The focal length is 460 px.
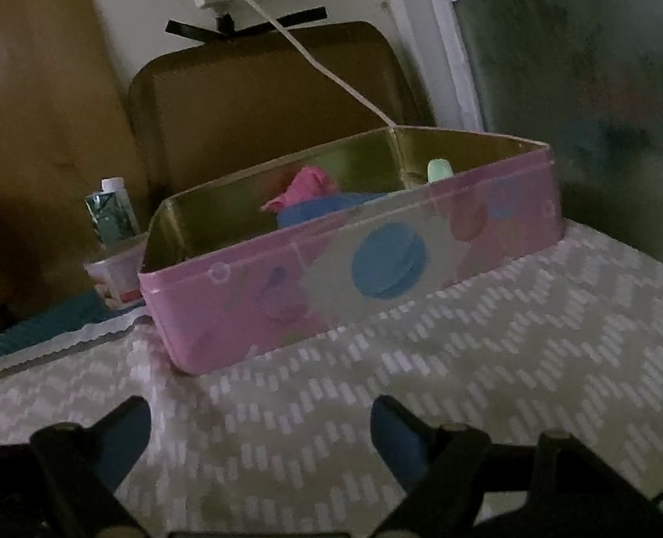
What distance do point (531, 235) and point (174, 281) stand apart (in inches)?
9.12

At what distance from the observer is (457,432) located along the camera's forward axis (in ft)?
0.300

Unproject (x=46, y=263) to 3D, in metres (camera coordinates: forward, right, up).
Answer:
(0.548, -0.379, 0.011)

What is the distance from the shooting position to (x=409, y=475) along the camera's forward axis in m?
0.101

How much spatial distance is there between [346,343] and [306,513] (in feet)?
0.372

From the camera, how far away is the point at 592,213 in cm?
46.8

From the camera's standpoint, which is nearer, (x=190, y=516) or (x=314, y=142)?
(x=190, y=516)

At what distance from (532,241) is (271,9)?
47.0cm

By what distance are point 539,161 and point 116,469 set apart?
0.299 m

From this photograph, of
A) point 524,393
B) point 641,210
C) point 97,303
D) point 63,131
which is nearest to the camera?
point 524,393

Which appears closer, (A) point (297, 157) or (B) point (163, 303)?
(B) point (163, 303)

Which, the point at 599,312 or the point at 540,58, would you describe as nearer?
the point at 599,312

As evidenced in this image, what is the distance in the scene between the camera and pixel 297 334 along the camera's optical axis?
274mm

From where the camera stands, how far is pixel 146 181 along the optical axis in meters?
0.564

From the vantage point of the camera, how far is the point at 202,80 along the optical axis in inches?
21.06

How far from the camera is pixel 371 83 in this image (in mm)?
571

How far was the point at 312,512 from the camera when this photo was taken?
0.524ft

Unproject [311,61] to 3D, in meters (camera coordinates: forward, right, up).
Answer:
(0.511, -0.017, 0.242)

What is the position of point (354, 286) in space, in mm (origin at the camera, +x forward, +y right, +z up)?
(275, 13, -10)

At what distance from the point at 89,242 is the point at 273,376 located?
436 millimetres

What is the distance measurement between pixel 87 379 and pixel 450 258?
0.256m

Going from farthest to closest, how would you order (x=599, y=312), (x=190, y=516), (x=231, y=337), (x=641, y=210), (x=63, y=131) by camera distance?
(x=63, y=131), (x=641, y=210), (x=231, y=337), (x=599, y=312), (x=190, y=516)

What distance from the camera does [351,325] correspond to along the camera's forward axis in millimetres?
277
